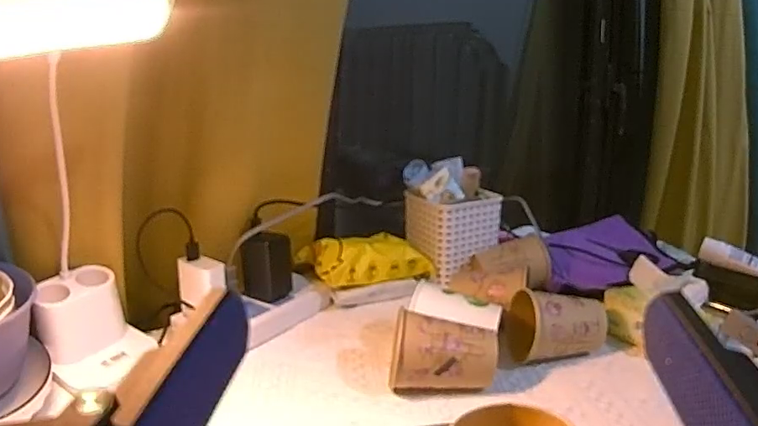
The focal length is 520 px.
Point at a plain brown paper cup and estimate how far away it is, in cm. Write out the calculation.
Pixel: (512, 248)
Edge pixels: (488, 247), (550, 266)
Apparent size = √((550 - 488)² + (266 - 247)²) = 65 px
Real size ≈ 7.9 cm
Depth = focal length · real size / apparent size = 520 · 7.9 / 65 = 63.2 cm
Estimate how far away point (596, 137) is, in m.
1.211
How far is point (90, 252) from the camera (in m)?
0.380
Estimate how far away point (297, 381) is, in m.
0.404
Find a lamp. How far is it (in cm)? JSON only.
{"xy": [88, 339], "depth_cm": 34.6}
